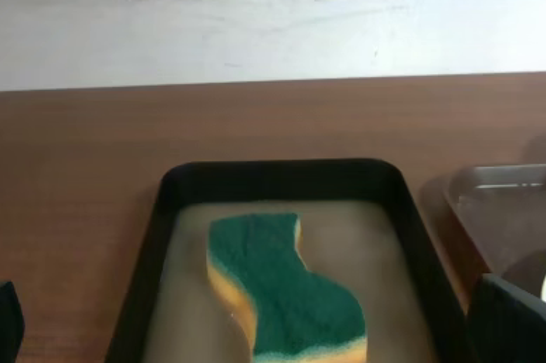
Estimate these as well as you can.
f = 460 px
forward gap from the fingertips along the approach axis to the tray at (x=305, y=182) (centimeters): 25.4
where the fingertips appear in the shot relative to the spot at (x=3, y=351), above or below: above
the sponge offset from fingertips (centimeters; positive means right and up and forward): [2.9, -12.6, 11.8]
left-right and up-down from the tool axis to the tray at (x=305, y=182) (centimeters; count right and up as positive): [4.7, -12.4]
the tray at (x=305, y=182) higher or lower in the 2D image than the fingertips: higher
